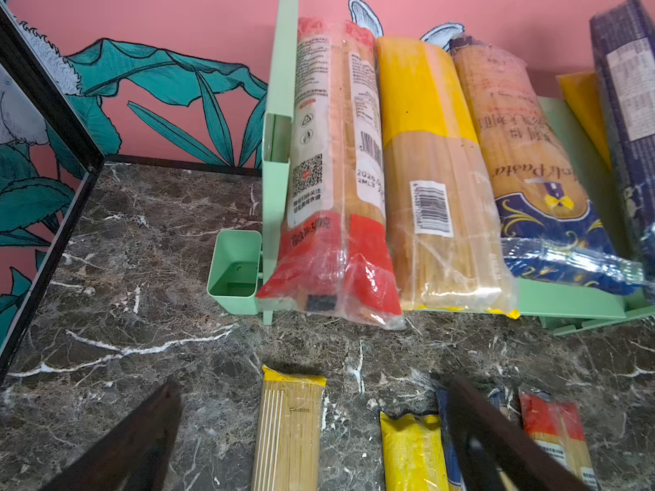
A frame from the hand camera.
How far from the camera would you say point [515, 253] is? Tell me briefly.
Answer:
Close to 18.9 cm.
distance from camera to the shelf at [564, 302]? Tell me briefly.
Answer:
Around 39.8 cm.
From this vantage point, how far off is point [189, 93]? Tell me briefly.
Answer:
Depth: 43.6 cm.
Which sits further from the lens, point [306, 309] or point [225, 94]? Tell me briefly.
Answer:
The farther one is point [225, 94].
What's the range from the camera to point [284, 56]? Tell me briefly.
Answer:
That's 14.2 cm.
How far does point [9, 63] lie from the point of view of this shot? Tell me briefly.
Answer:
Roughly 35.2 cm from the viewpoint.
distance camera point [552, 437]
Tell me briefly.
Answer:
41.2 cm.
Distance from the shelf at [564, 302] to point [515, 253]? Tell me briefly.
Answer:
About 29.6 cm.
